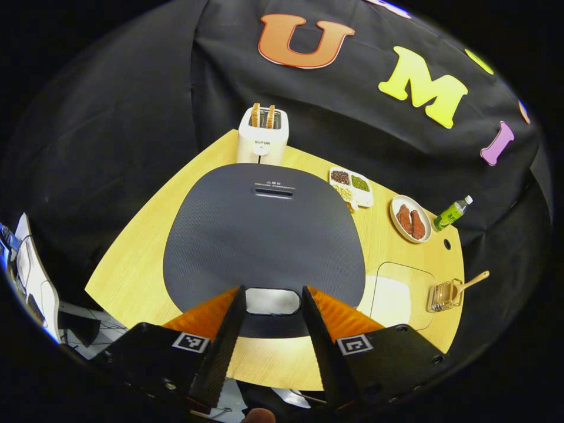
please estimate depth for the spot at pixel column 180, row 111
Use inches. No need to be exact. Somewhere near 23 in.
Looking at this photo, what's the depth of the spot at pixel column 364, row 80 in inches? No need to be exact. 17 in.
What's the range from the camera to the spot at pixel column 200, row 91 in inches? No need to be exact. The camera is 22 in from the spot at pixel column 200, row 91.
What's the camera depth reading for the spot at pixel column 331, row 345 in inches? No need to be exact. The spot at pixel column 331, row 345 sits about 3 in away.
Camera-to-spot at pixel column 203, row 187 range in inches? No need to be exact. That's 8 in.
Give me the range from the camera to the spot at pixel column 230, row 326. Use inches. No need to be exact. That's 4 in.
